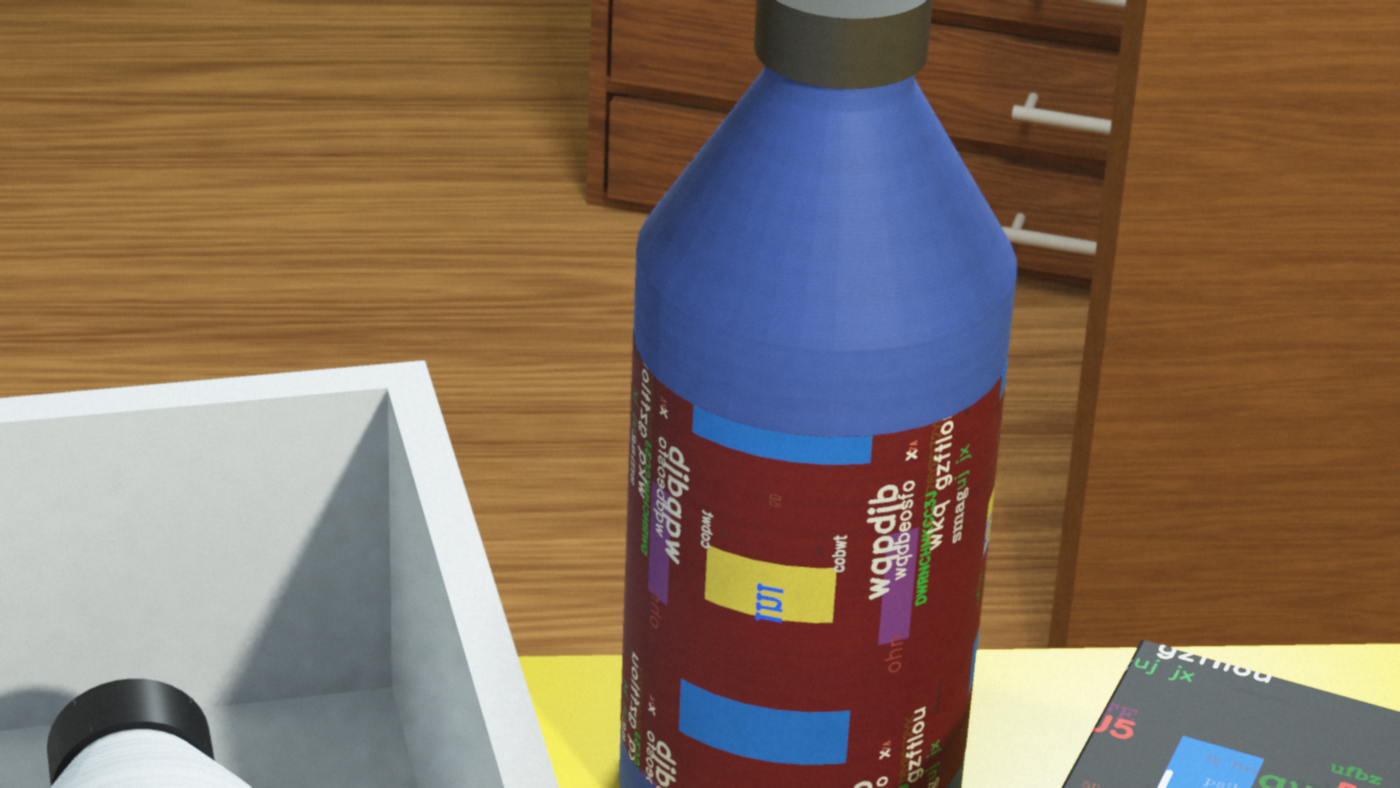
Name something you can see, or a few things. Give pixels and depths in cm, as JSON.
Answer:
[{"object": "bottle", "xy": [814, 427], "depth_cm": 54.3}]

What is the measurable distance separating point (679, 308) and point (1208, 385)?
1365mm

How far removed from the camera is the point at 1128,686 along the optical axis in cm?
54.8

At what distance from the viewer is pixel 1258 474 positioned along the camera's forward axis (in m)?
1.91

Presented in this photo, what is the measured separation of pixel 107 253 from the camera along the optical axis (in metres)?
2.51

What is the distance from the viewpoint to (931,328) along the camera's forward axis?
0.54 meters

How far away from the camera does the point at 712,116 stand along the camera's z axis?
2.53m

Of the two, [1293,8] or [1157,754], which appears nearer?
[1157,754]

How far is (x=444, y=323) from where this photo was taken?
2442mm

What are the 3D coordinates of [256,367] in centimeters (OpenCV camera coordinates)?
(-33.4, -2.0, 237.6)

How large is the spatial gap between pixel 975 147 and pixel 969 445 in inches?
76.79

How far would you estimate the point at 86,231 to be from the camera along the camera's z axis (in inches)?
100.10

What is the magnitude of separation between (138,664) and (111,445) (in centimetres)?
5.2

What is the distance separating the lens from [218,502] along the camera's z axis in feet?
2.00

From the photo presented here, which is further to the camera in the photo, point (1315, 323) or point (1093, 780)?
point (1315, 323)

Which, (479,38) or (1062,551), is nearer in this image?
(1062,551)

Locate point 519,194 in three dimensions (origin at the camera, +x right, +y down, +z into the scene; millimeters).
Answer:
(-150, -166, 2625)

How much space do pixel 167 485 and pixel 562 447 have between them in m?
1.69
